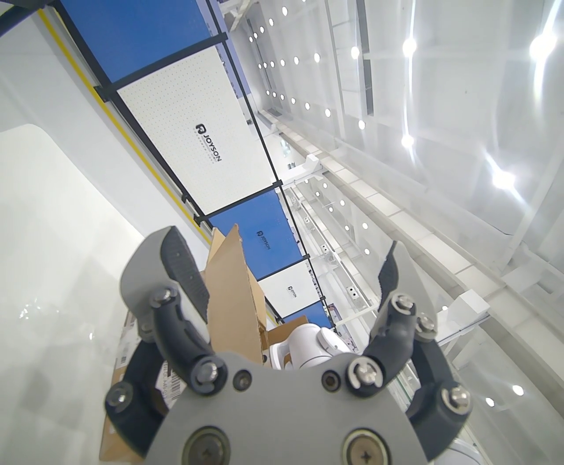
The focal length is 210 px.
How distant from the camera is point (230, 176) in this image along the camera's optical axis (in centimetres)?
244.0

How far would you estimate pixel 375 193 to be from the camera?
670.0 cm

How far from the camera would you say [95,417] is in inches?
9.49

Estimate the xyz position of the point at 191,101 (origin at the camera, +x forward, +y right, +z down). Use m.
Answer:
(1.944, -0.914, -1.250)

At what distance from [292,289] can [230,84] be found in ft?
10.65

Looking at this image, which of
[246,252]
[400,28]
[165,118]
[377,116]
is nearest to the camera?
[165,118]

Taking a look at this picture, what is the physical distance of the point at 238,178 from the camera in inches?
97.66

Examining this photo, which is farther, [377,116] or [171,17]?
[377,116]

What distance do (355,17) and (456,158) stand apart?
12.766 ft

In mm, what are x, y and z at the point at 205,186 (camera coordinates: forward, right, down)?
(2420, -946, -543)

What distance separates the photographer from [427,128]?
4.54m

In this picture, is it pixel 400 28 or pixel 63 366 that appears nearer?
pixel 63 366

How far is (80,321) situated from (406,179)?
21.506 ft

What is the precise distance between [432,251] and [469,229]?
90.9cm

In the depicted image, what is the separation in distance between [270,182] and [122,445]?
8.423ft

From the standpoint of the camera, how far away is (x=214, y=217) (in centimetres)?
268.3

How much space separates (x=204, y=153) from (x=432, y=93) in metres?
4.73

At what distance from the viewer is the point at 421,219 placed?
18.552 feet

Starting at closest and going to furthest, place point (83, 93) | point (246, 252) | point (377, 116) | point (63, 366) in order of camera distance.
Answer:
point (63, 366), point (83, 93), point (246, 252), point (377, 116)

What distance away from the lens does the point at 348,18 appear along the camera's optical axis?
14.948 ft

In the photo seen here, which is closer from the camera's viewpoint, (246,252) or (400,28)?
(246,252)

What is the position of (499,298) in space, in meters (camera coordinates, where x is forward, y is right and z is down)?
(3.887, 4.217, 1.313)

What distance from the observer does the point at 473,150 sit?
391.9 cm
